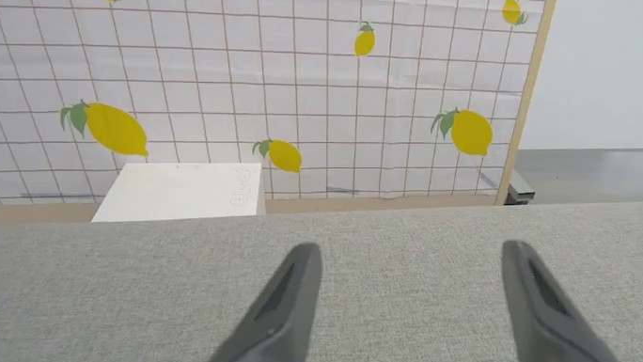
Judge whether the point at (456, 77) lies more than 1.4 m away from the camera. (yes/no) no
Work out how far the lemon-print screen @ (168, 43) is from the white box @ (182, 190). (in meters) approximately 0.218 m
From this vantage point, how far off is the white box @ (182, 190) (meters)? approximately 0.762 m
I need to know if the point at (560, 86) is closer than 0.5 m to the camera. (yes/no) no
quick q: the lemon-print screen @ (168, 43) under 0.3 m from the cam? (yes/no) no
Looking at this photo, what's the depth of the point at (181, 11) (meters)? approximately 0.708 m
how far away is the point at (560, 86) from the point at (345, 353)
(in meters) approximately 0.981 m
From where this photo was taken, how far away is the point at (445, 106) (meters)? approximately 0.797 m
